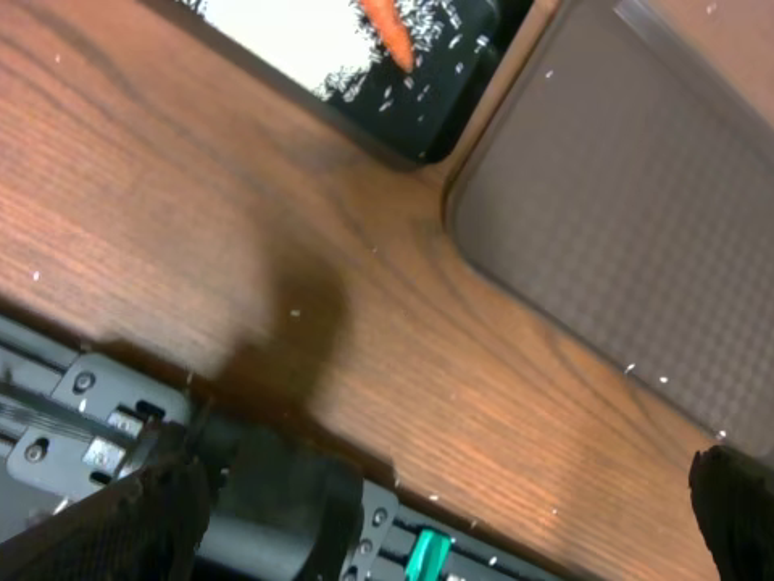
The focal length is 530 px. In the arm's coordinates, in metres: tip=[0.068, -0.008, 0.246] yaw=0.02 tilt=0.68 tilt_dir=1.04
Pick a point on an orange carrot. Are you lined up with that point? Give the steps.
Orange carrot: pixel (386, 26)
Where the gripper would land if lowered straight down: (285, 382)
Offset right in the image ~ 0.057 m
Offset up in the image ~ 0.246 m
Image right, in the arm's axes = (cos(yaw), sin(yaw)) = (cos(0.02), sin(0.02)) = (1.000, 0.020)
Image up, in the arm's axes = (-sin(yaw), cos(yaw)) = (-0.020, 1.000)
Move = offset right * image right + offset up * image up = 0.057 * (1.000, 0.020) + 0.246 * (-0.020, 1.000) = (0.052, 0.247) m
Goal = tip + move = (0.068, -0.008) + (0.052, 0.247) = (0.120, 0.239) m
Length of the move = sqrt(0.052**2 + 0.247**2) = 0.252 m
Lined up (within 0.02 m)? 0.252 >= 0.02, so no
